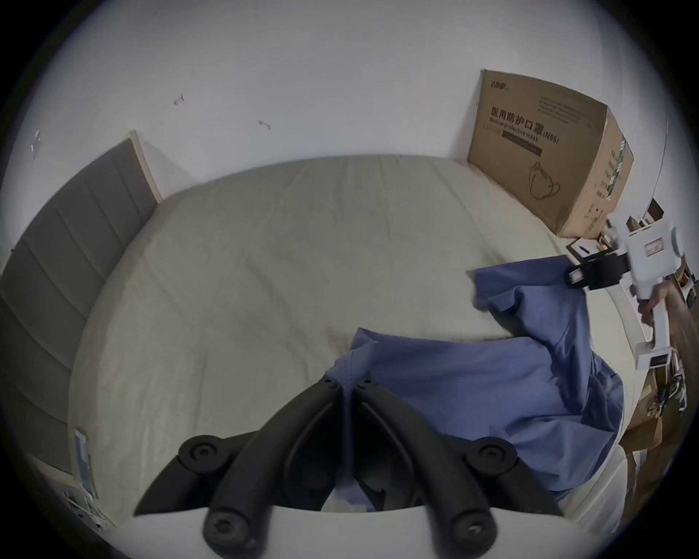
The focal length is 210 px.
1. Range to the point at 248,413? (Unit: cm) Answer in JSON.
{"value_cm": 19.2}
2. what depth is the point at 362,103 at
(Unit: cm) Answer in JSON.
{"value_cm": 59.8}
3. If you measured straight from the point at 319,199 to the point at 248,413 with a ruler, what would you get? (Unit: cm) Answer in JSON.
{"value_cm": 46.2}
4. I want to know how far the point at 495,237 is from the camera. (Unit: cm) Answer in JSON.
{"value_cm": 39.7}
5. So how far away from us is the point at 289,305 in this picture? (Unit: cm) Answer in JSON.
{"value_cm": 28.9}
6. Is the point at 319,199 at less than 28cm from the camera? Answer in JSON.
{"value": false}
